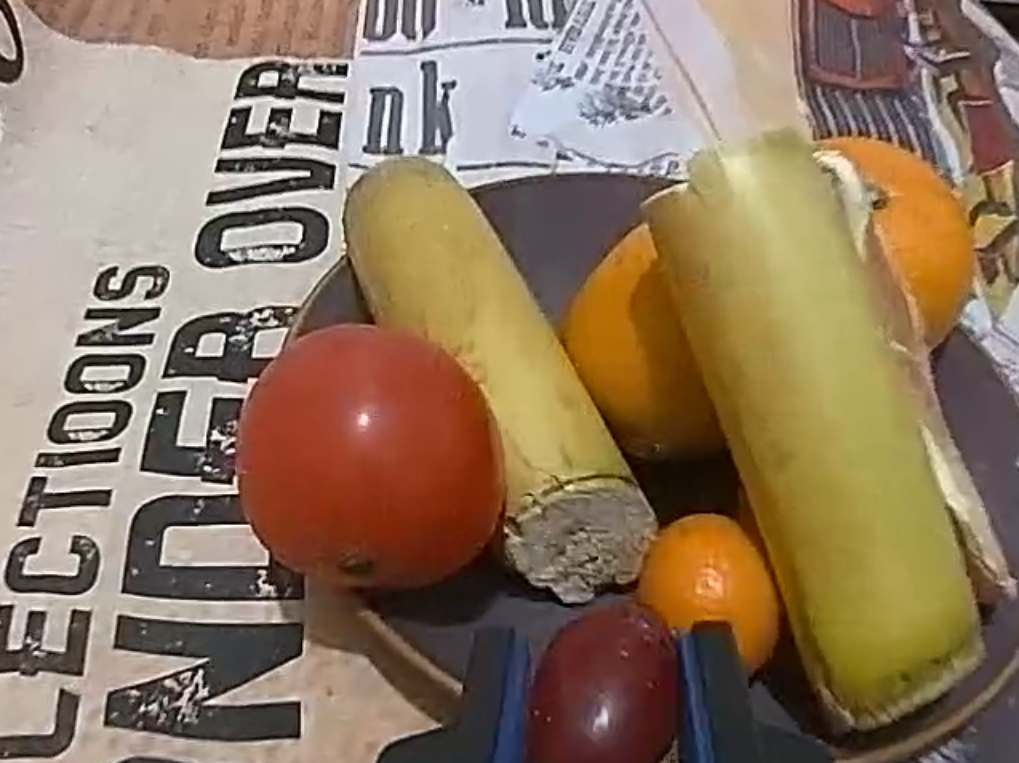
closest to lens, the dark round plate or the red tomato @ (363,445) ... The red tomato
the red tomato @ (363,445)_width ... 46 millimetres
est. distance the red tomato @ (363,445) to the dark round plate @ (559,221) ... 142 millimetres
